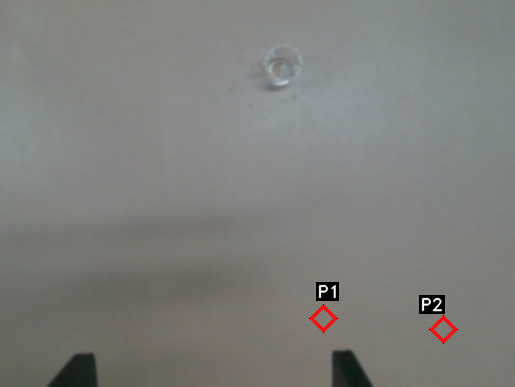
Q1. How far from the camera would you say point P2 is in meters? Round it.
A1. 0.64

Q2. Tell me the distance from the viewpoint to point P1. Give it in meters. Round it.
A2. 0.64

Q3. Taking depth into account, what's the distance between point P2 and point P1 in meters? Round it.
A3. 0.19

